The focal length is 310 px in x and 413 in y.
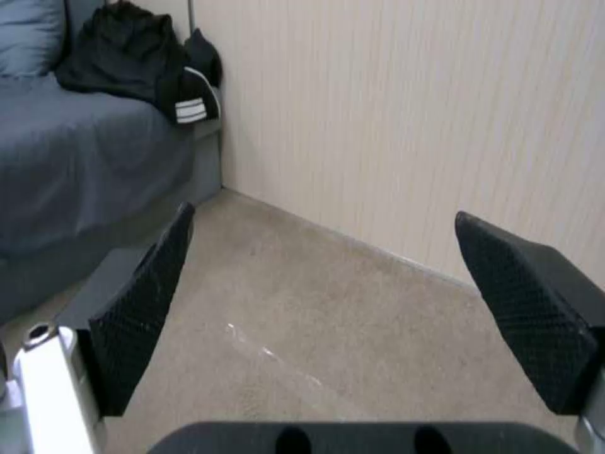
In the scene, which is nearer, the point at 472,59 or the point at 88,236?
the point at 472,59

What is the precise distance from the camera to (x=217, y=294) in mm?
722

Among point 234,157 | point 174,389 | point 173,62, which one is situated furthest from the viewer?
point 234,157

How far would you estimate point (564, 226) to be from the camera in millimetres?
625

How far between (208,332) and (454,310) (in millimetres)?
543

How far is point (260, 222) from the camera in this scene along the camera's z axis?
96.4cm

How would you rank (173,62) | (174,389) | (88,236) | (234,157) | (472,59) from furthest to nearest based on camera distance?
(234,157) → (173,62) → (88,236) → (472,59) → (174,389)

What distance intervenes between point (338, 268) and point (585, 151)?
53.2 centimetres

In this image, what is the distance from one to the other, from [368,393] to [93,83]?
913mm

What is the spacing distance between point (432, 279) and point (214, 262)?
562 millimetres

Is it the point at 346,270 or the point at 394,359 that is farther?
the point at 346,270

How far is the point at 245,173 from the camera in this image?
1053 mm

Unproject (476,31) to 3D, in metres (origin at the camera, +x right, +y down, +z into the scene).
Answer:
(0.346, -0.292, 0.611)

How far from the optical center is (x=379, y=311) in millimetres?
693

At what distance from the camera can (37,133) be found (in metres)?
0.595

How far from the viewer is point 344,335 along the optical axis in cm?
64.0

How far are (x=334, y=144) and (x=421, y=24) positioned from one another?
30.0cm

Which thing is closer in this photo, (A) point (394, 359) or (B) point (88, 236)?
(A) point (394, 359)

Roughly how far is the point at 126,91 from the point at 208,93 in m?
0.226

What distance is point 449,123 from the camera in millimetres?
684

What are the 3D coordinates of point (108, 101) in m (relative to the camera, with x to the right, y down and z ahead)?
(-0.488, -0.232, 0.762)

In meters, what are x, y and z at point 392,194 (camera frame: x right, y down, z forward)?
(0.231, -0.061, 0.801)

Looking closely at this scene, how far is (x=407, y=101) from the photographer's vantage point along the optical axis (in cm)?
71.6
